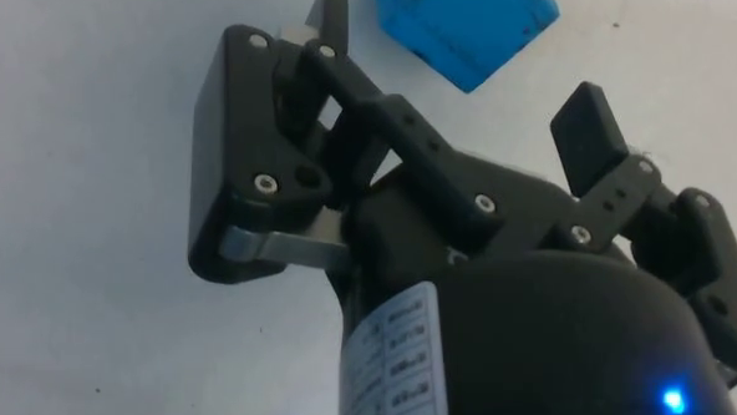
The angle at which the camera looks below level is 46 degrees.
